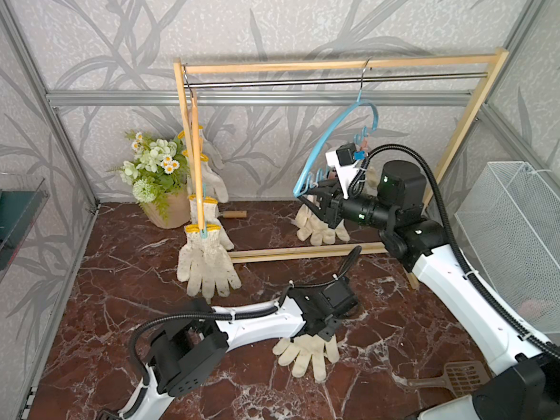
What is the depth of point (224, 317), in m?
0.535
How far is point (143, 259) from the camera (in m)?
1.076
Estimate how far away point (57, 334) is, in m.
0.926
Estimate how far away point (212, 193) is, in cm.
93.7
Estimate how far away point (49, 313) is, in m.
1.011
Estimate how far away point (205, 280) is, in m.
0.847
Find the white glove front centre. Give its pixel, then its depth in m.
(210, 179), 0.899 m
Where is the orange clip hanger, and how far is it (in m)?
(196, 118), 0.659 m
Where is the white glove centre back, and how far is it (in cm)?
(207, 148), 97.6 cm
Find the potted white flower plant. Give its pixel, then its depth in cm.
(155, 170), 89.1 cm
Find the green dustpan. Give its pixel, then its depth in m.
(10, 215), 0.764 m
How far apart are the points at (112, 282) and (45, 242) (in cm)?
21.9
